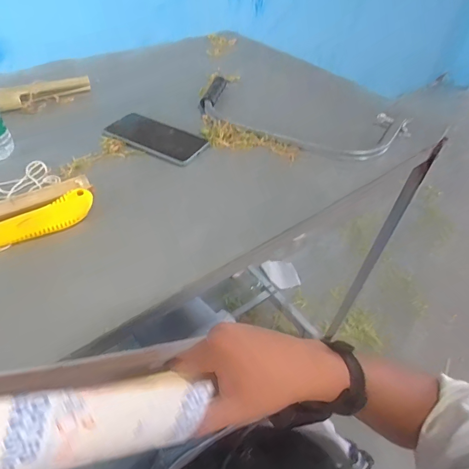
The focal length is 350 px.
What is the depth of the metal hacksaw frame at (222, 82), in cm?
61.2
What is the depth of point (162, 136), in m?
0.55
